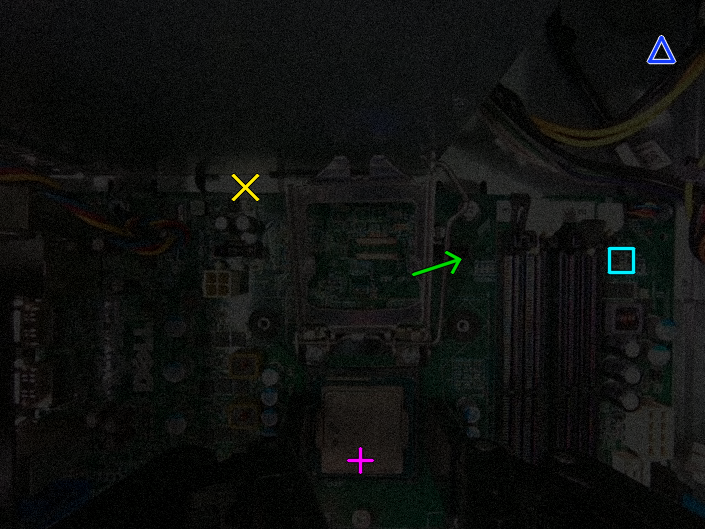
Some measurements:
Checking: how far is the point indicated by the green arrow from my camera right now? Around 160 mm
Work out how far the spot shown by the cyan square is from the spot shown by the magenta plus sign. Around 123 mm
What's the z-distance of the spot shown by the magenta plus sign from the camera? Around 159 mm
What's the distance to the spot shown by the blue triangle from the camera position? Around 172 mm
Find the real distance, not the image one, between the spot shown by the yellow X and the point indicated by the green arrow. Around 87 mm
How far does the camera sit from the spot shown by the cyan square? Around 163 mm
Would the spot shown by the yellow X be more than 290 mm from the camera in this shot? No
